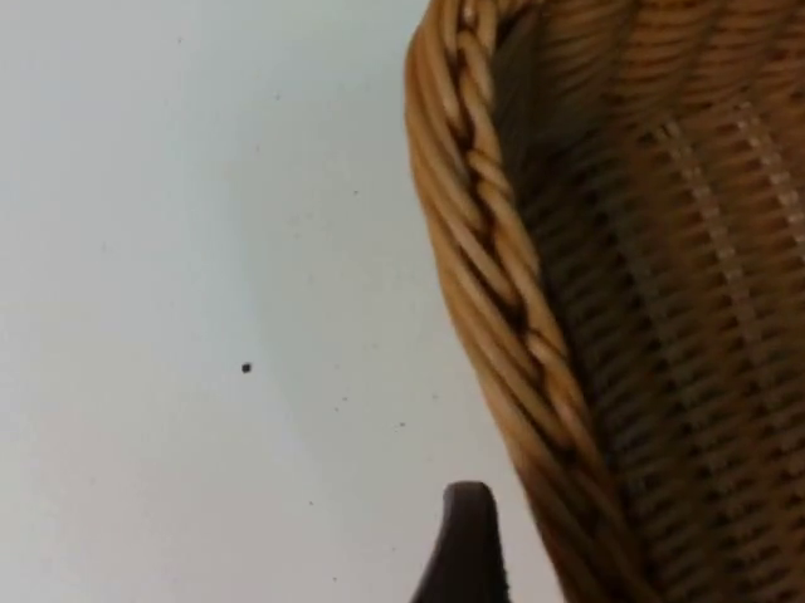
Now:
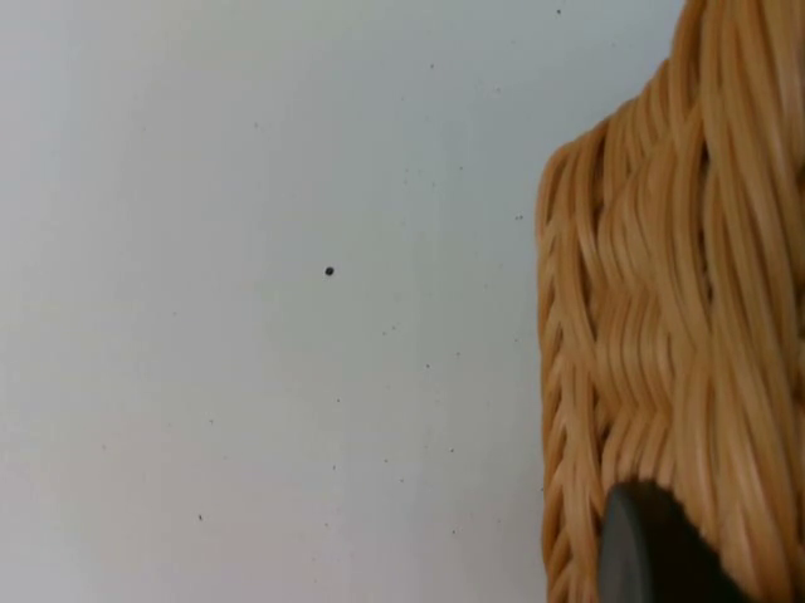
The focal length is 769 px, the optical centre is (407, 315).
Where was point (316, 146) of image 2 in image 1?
[181, 238]
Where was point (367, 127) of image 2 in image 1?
[232, 193]
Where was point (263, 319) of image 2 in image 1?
[192, 448]
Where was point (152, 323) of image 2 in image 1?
[75, 498]
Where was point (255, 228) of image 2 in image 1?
[148, 354]
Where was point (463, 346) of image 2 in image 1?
[432, 389]
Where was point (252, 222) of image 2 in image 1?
[142, 350]
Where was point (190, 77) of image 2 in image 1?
[20, 225]
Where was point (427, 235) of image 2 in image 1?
[344, 282]
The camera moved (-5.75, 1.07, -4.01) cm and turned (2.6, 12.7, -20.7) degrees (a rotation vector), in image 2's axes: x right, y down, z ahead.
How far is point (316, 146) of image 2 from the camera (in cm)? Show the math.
Same point in image 1: (181, 238)
Lens distortion: small
With the camera's turn undone = (181, 238) rotated by (-2.6, -12.7, 20.7) degrees = (26, 154)
Shift in x = 26 − 316 = -290 px
Pixels from centre = 26 − 407 = -381 px
Depth = (focal length × move right − pixels from centre × move ahead) ÷ shift = (769 × (-5.75) − (-381) × (-4.01)) ÷ (-290) = (-4421.75 − 1527.81) ÷ (-290) = -5949.56 ÷ (-290) = 20.5 cm
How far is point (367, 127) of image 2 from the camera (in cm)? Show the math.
Same point in image 1: (232, 193)
Lens distortion: small
With the camera's turn undone = (232, 193) rotated by (-2.6, -12.7, 20.7) degrees = (100, 131)
Shift in x = 100 − 367 = -267 px
Pixels from centre = 100 − 407 = -307 px
Depth = (focal length × move right − pixels from centre × move ahead) ÷ shift = (769 × (-5.75) − (-307) × (-4.01)) ÷ (-267) = (-4421.75 − 1231.07) ÷ (-267) = -5652.82 ÷ (-267) = 21.2 cm
